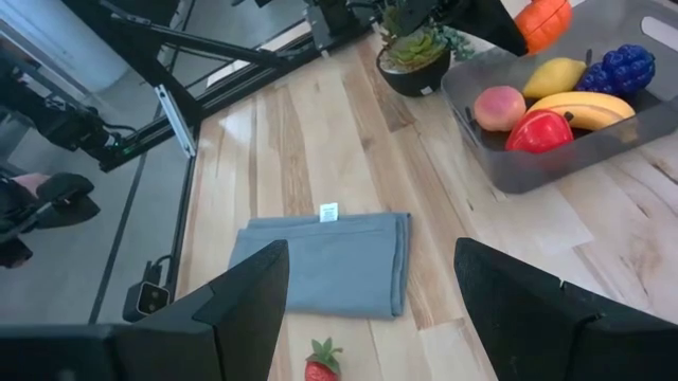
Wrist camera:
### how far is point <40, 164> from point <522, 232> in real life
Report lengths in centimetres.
Approx. 419.4 centimetres.

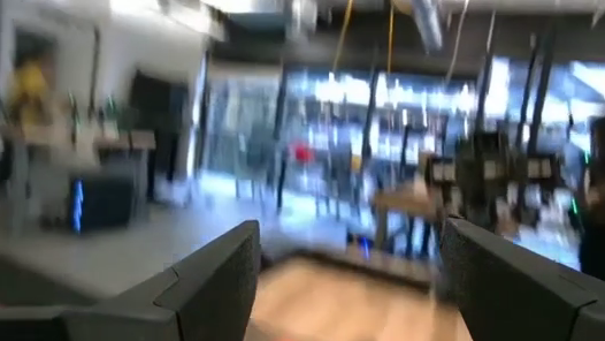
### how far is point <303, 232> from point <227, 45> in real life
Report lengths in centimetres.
Approx. 281.9 centimetres.

